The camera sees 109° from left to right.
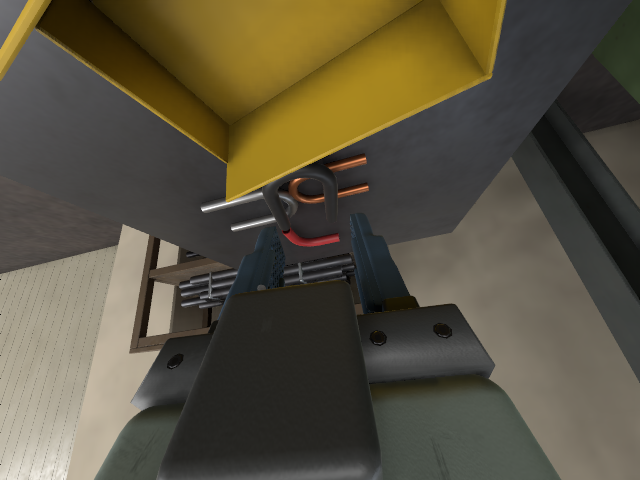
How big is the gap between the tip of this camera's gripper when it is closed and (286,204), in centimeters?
27.9

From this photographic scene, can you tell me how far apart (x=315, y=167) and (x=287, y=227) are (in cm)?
15.8

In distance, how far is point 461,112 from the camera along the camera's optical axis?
28.2 cm

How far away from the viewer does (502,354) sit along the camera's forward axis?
1.189 meters

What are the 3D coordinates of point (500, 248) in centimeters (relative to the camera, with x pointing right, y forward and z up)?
(107.2, 136.1, -5.0)

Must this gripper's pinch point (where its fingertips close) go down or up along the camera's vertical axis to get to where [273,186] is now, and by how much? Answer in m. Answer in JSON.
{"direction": "up", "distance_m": 0.069}

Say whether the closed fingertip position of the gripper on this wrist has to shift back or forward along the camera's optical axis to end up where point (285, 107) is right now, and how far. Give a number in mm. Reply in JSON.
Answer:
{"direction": "forward", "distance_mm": 60}

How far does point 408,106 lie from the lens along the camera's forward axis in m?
0.155

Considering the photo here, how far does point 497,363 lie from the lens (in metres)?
1.181

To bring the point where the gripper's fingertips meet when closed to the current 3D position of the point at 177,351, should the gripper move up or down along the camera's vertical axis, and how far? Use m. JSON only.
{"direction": "down", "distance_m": 0.037}

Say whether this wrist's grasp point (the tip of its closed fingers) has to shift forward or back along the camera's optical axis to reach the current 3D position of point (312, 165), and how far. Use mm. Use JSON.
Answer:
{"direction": "forward", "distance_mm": 135}

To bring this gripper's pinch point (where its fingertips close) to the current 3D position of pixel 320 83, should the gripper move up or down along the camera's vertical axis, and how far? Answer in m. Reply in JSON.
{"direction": "up", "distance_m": 0.138}

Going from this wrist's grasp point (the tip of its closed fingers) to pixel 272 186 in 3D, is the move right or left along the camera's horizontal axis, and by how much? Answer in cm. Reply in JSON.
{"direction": "left", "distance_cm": 6.0}

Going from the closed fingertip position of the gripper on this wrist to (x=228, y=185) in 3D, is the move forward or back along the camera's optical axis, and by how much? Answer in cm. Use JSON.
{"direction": "forward", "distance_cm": 6.6}

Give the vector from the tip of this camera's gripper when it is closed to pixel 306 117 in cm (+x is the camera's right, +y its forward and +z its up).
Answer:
(-0.9, 4.2, 10.5)

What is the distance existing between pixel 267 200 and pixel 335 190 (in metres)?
0.101

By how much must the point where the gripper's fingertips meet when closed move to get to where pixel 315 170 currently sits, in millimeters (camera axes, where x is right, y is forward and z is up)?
(-3, 136, 87)

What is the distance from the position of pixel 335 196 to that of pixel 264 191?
0.108 metres

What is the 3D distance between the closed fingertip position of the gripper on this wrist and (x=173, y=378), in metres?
0.109

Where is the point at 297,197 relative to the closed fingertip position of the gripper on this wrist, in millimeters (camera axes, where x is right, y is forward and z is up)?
(-34, 222, 69)
